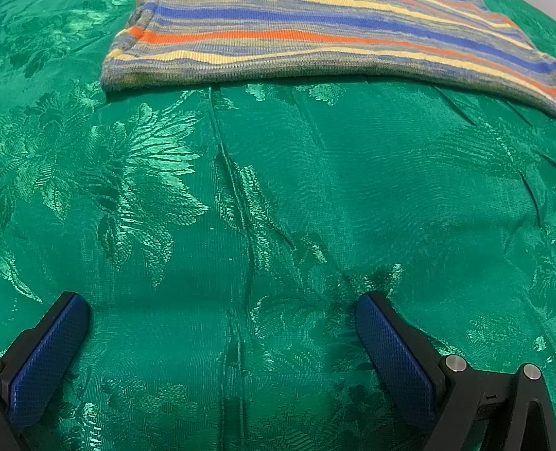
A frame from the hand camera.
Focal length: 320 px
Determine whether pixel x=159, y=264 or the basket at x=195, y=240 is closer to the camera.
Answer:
I'd need a view that shows the basket, and this one doesn't.
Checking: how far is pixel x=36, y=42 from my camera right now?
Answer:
Pixel x=36, y=42 sits about 16.9 cm away.
